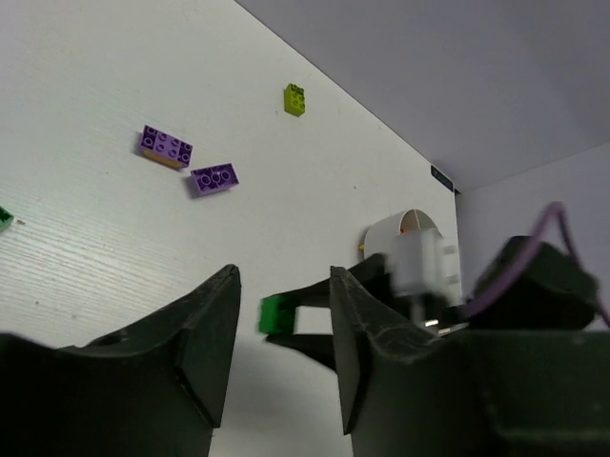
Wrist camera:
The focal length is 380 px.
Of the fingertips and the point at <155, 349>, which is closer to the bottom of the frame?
the point at <155, 349>
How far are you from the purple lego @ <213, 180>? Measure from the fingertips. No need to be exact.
around 14 in
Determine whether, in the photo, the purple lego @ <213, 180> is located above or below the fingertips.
above
